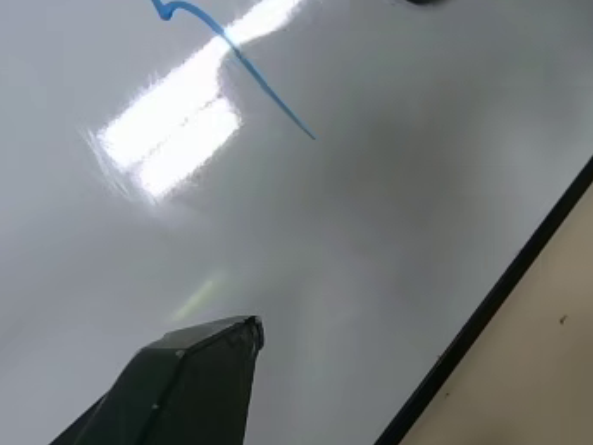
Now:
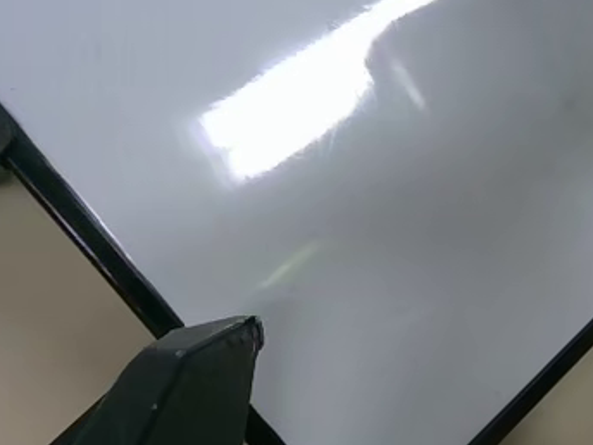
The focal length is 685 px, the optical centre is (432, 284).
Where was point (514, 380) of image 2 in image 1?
out of view
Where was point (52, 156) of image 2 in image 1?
out of view
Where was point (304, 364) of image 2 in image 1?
out of view
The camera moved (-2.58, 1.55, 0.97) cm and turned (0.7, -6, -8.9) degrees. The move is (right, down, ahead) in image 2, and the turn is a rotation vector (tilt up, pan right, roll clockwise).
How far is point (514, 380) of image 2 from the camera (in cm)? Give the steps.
In image 1: out of view, so can't triangulate
Depth ≈ 13.8 cm
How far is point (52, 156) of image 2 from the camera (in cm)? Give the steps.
In image 1: out of view, so can't triangulate
Depth ≈ 11.4 cm
